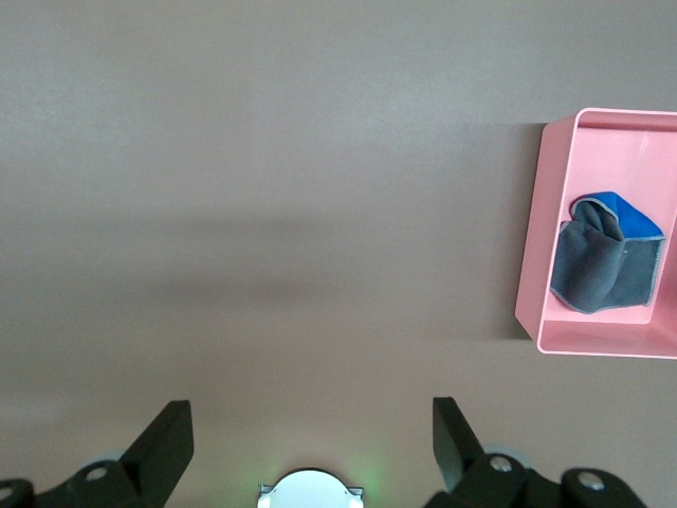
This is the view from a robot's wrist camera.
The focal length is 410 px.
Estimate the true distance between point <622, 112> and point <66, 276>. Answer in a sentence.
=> The 3D distance between point <622, 112> and point <66, 276> comes to 0.825 m.
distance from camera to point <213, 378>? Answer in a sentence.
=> From the viewpoint of this photo, point <213, 378> is 0.682 m away.
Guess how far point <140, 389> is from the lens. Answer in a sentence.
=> From the lens, point <140, 389> is about 0.688 m away.
